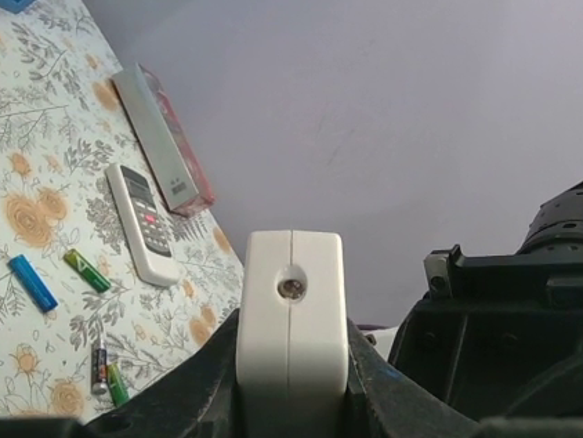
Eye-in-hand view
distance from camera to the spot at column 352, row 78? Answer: 0.763 m
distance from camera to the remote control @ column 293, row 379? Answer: 0.089 m
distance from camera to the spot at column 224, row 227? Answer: 0.827 m
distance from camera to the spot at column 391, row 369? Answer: 0.099 m
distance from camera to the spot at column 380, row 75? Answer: 0.757 m
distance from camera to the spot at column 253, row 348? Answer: 0.091 m
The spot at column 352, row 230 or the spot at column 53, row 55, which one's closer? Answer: the spot at column 53, row 55
